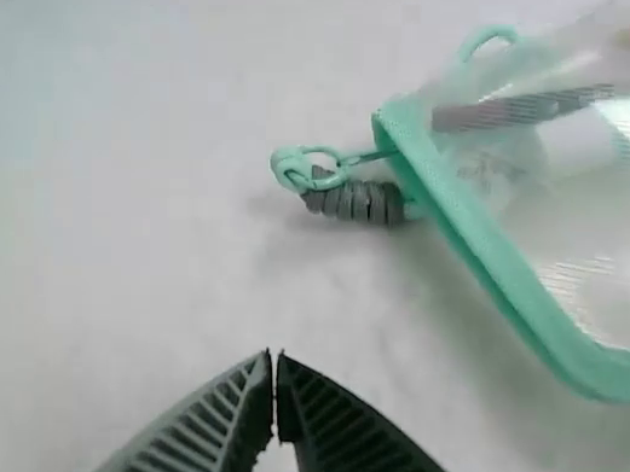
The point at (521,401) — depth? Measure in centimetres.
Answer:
16.4 cm
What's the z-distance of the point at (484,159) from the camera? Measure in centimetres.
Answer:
20.7 cm
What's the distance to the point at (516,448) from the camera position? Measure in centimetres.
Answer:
15.9 cm
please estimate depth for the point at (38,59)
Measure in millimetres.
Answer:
326 mm
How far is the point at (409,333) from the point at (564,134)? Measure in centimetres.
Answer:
9.5 cm
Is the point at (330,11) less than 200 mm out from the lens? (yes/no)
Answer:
no
